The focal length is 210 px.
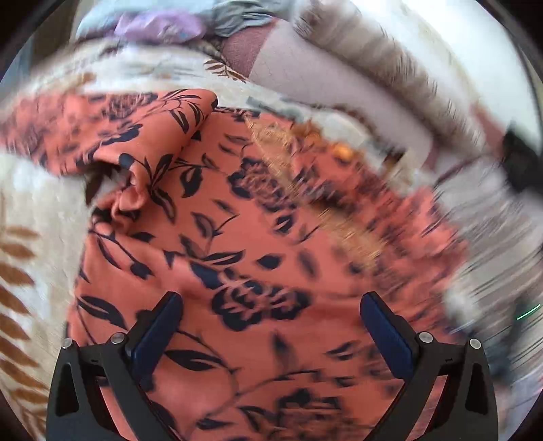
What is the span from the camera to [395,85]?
0.386 meters

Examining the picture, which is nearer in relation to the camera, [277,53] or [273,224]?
[273,224]

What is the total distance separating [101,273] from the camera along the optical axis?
71 millimetres

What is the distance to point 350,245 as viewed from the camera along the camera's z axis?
162 millimetres

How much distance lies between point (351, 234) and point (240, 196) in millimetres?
98

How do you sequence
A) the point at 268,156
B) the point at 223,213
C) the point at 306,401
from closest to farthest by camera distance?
the point at 306,401, the point at 223,213, the point at 268,156

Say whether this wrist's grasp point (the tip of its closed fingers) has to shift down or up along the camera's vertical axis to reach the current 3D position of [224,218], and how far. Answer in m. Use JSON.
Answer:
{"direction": "up", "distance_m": 0.043}

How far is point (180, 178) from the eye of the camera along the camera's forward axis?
12.5 centimetres

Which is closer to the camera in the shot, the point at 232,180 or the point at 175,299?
the point at 175,299

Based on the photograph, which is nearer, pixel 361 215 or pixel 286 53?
pixel 361 215

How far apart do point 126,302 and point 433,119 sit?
80.9 centimetres

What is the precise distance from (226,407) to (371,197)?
0.236 metres

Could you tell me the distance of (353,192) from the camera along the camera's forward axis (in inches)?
8.13

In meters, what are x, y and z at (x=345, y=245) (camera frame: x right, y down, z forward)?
(0.059, 0.010, 0.159)

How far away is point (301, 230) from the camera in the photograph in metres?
0.146

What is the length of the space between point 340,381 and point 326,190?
0.508 feet

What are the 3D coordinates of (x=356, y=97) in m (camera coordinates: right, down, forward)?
(0.214, -0.336, 0.412)

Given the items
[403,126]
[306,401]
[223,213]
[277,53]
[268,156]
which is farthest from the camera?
[403,126]

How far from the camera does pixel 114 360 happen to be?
0.149 feet

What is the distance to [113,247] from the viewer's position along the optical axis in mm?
77

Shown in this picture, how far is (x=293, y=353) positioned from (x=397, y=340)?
51 mm

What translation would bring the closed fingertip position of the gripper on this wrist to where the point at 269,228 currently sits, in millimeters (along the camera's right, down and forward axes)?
(-1, -37, 4)

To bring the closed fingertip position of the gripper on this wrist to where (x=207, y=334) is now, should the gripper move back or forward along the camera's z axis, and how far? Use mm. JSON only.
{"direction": "back", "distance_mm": 48}

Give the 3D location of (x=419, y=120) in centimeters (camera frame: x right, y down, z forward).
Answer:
(45.6, -34.2, 45.5)

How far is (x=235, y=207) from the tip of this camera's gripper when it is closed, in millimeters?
56

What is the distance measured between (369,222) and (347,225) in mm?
39

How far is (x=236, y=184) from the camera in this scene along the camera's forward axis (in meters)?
0.142
